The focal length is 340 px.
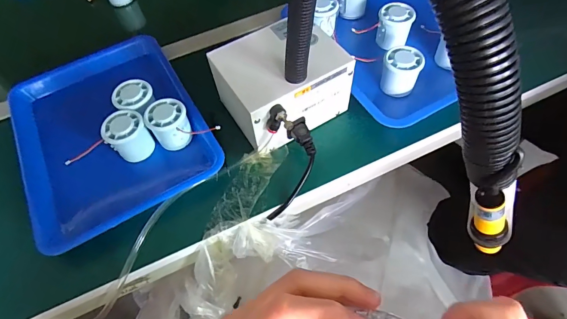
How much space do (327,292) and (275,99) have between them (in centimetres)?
27.5

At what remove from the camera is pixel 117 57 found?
0.595 meters

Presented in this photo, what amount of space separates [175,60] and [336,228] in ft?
1.291

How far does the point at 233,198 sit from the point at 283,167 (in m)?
0.083

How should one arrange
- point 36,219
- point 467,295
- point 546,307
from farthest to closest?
point 546,307
point 467,295
point 36,219

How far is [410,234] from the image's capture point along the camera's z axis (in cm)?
73.1

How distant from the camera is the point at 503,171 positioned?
20.1 cm

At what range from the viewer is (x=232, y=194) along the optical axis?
0.469 meters

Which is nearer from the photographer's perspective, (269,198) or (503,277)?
(269,198)

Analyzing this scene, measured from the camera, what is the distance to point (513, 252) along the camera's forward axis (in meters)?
0.604

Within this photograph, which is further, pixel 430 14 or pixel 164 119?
pixel 430 14

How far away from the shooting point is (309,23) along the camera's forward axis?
369 mm

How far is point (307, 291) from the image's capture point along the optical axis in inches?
7.41

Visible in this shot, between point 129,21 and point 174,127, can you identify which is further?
point 129,21

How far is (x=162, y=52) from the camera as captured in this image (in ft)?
1.968

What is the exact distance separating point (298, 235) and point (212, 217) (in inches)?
4.80

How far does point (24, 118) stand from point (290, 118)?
43.7 centimetres

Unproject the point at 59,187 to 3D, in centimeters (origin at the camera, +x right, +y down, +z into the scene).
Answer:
(-32.3, 4.0, 49.5)

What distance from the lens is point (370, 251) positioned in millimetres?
591

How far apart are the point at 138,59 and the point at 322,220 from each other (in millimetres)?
419

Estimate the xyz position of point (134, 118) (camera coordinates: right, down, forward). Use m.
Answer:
(-0.208, -0.057, 0.479)

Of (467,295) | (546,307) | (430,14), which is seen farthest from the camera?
(546,307)

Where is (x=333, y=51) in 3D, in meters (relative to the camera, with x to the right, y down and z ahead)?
(0.065, -0.139, 0.443)
